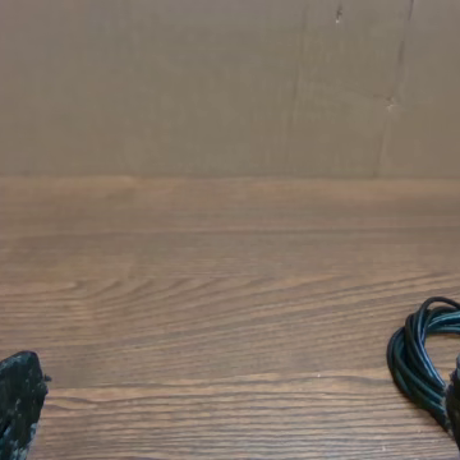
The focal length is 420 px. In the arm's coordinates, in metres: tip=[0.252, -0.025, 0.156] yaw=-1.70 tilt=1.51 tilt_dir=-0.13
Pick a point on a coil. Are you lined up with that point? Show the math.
Coil: at (455, 345)
Spot straight below the gripper: below the picture
Gap right in the picture ≈ 0.182 m
Gap up in the picture ≈ 0.188 m
Picture right, in the arm's axes = (cos(yaw), sin(yaw)) = (cos(-1.70), sin(-1.70)) = (-0.129, -0.992)
Picture up, in the arm's axes = (-sin(yaw), cos(yaw)) = (0.992, -0.129)
Move = gap right · picture right + gap up · picture up = 0.182 · (-0.129, -0.992) + 0.188 · (0.992, -0.129) = (0.163, -0.205) m
New position = tip + move = (0.252, -0.025) + (0.163, -0.205) = (0.415, -0.230) m
Length of the move = √(0.163² + (-0.205)²) = 0.262 m
Lined up (within 0.02 m)? 0.262 ≥ 0.02, so no
